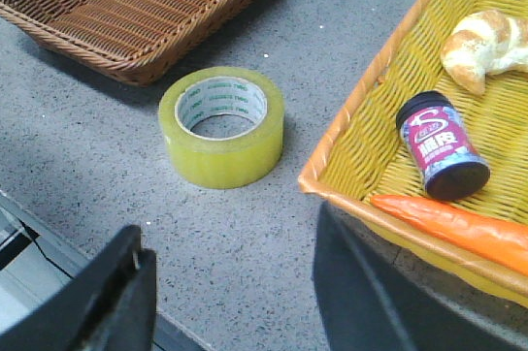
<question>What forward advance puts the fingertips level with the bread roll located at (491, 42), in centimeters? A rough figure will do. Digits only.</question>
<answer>35</answer>
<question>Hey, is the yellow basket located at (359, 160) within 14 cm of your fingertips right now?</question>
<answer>nope</answer>
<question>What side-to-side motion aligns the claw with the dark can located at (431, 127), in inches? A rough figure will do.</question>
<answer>6 right</answer>
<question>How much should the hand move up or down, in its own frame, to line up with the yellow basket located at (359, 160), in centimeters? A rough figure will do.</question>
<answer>9 down</answer>
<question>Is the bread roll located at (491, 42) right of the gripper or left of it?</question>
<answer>right</answer>
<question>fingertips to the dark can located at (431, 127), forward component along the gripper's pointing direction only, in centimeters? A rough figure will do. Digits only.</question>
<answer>25</answer>
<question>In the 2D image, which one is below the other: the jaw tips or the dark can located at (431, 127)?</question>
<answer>the jaw tips</answer>
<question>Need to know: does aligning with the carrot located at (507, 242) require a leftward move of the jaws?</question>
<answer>nope</answer>
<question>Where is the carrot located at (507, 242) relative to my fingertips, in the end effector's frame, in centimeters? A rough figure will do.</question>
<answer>18 right, 11 down and 17 forward</answer>
